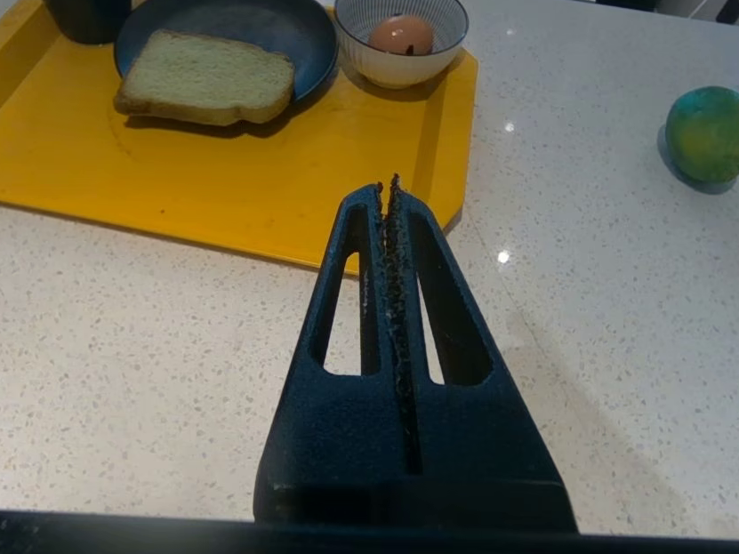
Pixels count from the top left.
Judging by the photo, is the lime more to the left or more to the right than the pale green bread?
Right
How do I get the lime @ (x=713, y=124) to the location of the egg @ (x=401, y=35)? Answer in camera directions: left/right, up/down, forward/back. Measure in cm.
23.1 cm left, 9.1 cm up, 6.8 cm forward
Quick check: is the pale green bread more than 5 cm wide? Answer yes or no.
Yes
